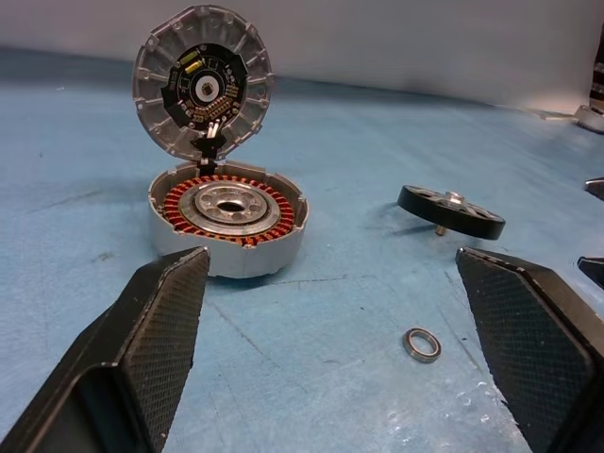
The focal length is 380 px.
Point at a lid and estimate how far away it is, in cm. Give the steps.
Location: (202, 77)
Opposite edges: (142, 124), (262, 44)
Span in pixels = sqrt((262 - 142)**2 + (124 - 44)**2) = 144 px
True span ~ 9.0 cm
Distance from the camera = focal length * true span / span in pixels = 380 * 9.0 / 144 = 23.8 cm
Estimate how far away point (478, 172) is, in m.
0.462
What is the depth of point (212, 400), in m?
0.154
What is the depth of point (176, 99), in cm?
22.2
